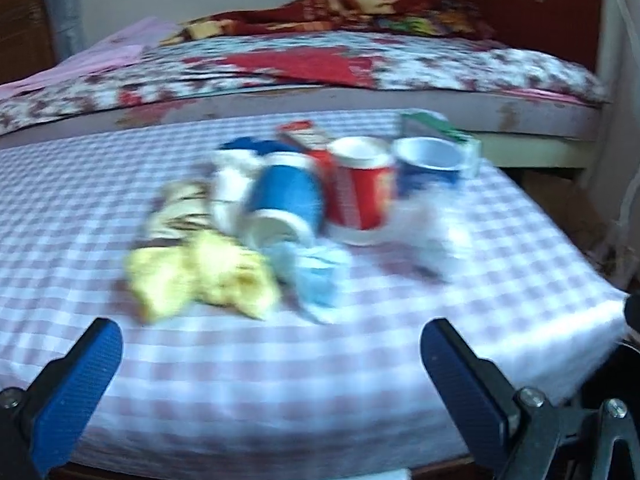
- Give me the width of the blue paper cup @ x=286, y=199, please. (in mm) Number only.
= 67
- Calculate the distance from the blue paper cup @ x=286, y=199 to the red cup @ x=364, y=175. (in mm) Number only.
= 67
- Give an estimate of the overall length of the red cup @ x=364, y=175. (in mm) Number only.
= 97
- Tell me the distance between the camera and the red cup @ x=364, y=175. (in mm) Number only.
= 285
